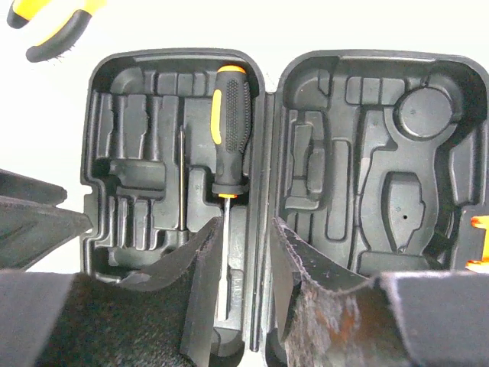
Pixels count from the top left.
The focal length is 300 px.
Scanning the photo from the right edge inward, does the orange-handled pliers seen at column 62, row 40 show up later than the screwdriver seen at column 231, row 99? Answer: Yes
Scanning this photo from top to bottom, which do you reach first, the screwdriver seen at column 231, row 99 or the orange-handled pliers seen at column 62, row 40? Answer: The orange-handled pliers
With sorted(objs, key=lambda o: -o.x), would the orange-handled pliers seen at column 62, row 40 appear after or before a detection at the image's centre column? Answer: After
If you crop this photo a little at a time from the top edge, which of the orange-handled pliers seen at column 62, row 40 or the screwdriver seen at column 231, row 99 gets cut off first? Answer: The orange-handled pliers
Would the test x < width / 2 evaluate to true for the black tool case seen at column 365, row 154? Answer: No
